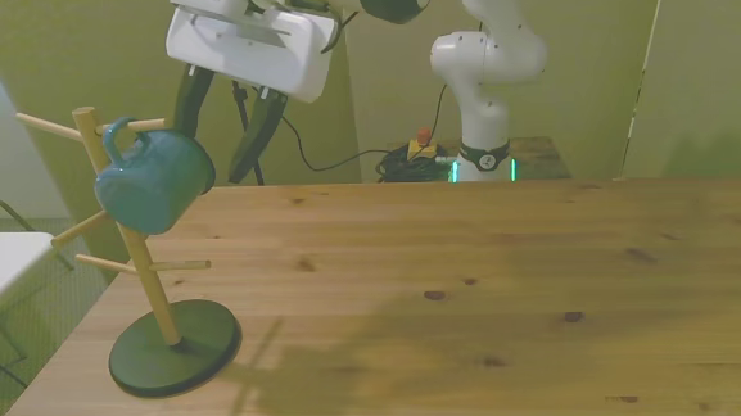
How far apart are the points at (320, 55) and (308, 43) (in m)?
0.02
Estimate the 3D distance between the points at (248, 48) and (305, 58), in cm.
7.1
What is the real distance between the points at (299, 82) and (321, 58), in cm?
3.4
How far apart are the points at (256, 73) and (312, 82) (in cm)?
5.8
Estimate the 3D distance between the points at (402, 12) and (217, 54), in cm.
20.0
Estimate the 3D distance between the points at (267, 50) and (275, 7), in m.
0.04
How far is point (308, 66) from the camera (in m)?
0.46
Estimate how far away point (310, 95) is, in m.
0.48
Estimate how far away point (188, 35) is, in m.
0.53
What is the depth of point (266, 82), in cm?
48.0
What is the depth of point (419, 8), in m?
0.56
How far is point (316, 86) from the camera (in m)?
0.48
